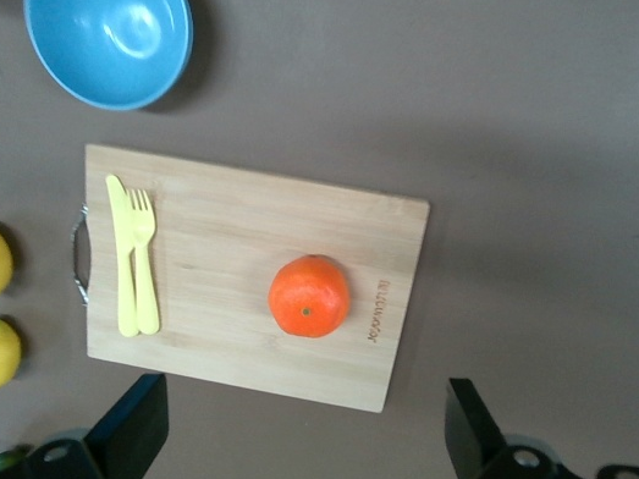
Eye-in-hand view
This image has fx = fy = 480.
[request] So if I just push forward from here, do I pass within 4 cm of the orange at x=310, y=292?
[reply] Yes
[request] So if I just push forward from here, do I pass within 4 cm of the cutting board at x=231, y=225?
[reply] No
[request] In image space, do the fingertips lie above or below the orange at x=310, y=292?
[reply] Below
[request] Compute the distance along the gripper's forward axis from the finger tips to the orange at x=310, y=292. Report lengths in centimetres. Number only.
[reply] 24.7
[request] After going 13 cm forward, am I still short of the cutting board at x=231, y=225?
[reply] Yes
